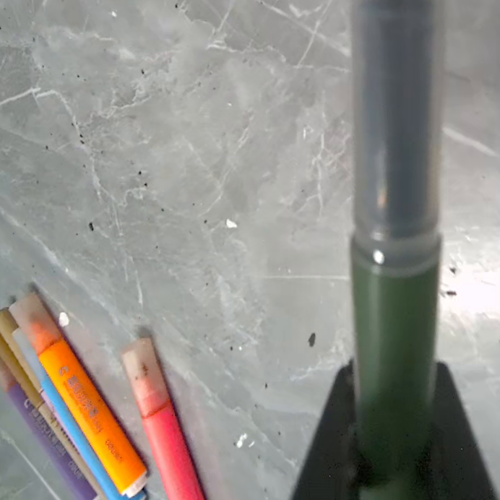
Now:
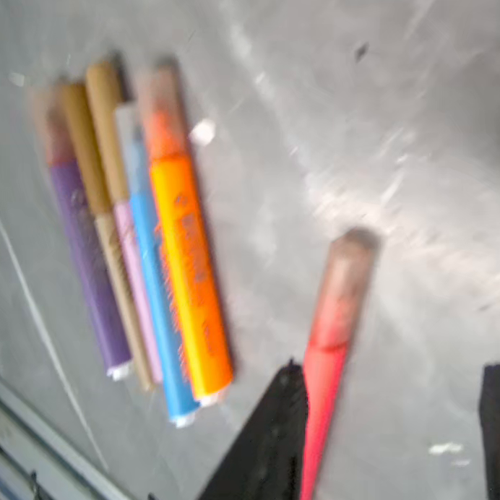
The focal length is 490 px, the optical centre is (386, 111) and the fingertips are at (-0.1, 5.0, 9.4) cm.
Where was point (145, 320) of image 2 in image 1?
[86, 460]
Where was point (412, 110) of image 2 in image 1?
[123, 244]
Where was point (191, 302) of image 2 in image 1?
[93, 431]
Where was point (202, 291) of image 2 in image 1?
[99, 420]
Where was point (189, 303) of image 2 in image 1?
[92, 432]
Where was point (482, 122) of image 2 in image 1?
[147, 231]
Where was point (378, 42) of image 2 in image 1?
[94, 216]
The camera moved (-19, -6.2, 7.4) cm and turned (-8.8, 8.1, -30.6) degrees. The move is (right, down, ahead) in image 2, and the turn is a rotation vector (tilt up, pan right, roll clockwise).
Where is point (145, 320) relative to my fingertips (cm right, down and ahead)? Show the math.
In image 1: (86, 460)
Lens distortion: small
With the camera's turn undone = (86, 460) rotated by (8.8, -8.1, 30.6) degrees = (-121, 173)
Shift in x = -121 − 145 = -266 px
Pixels from centre = -121 − 386 = -507 px
Depth = (focal length × move right − pixels from centre × move ahead) ÷ shift = (490 × (-19) − (-507) × 7.4) ÷ (-266) = (-9310 − (-3751.8)) ÷ (-266) = -5558.2 ÷ (-266) = 20.9 cm
Right of the camera ≈ -10.4 cm
Down from the camera ≈ 8.4 cm
From the fingertips = (right, down, depth) − fingertips = (-10.4, 8.4, 20.9) − (-0.1, 5.0, 9.4) = (-10.3, 3.4, 11.5) cm
Between the fingers? no
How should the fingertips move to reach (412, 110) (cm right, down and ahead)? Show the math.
In image 1: (123, 244)
Lens distortion: small
With the camera's turn undone = (123, 244) rotated by (8.8, -8.1, 30.6) degrees = (16, -5)
Shift in x = 16 − 412 = -396 px
Pixels from centre = 16 − 386 = -370 px
Depth = (focal length × move right − pixels from centre × move ahead) ÷ shift = (490 × (-19) − (-370) × 7.4) ÷ (-396) = (-9310 − (-2738)) ÷ (-396) = -6572 ÷ (-396) = 16.6 cm
Right of the camera = (x − centre x) × depth ÷ focal length = (412 − 386) × 16.6 ÷ 490 = 0.9 cm
Down from the camera = (y − centre y) × depth ÷ focal length = (110 − 111) × 16.6 ÷ 490 = 0.0 cm
From the fingertips = (right, down, depth) − fingertips = (0.9, 0.0, 16.6) − (-0.1, 5.0, 9.4) = (1.0, -5.0, 7.2) cm
Between the fingers? no
